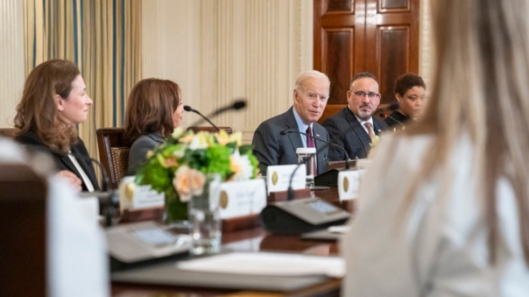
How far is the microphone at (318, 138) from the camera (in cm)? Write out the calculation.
Edges: (281, 130), (349, 167)
Real size across the view ≈ 31.8 cm
Size in the image = sqrt((349 - 281)^2 + (167 - 130)^2) = 77 px
Focal length ≈ 790 px
Distance from the camera = focal length * real size / size in the image = 790 * 31.8 / 77 = 326.3 cm
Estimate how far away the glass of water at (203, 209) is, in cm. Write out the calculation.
Edges: (207, 174), (208, 254)
Real size across the view ≈ 17.1 cm
Size in the image = sqrt((208 - 207)^2 + (254 - 174)^2) = 80 px
Distance from the camera = focal length * real size / size in the image = 790 * 17.1 / 80 = 168.9 cm
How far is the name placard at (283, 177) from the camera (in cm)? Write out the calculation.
Edges: (266, 179), (305, 179)
Real size across the view ≈ 14.9 cm
Size in the image = 305 - 266 = 39 px
Distance from the camera = focal length * real size / size in the image = 790 * 14.9 / 39 = 301.8 cm
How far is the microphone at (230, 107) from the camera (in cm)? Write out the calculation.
Edges: (206, 116), (247, 101)
Real size across the view ≈ 17.0 cm
Size in the image = sqrt((247 - 206)^2 + (116 - 101)^2) = 44 px
Distance from the camera = focal length * real size / size in the image = 790 * 17.0 / 44 = 305.2 cm
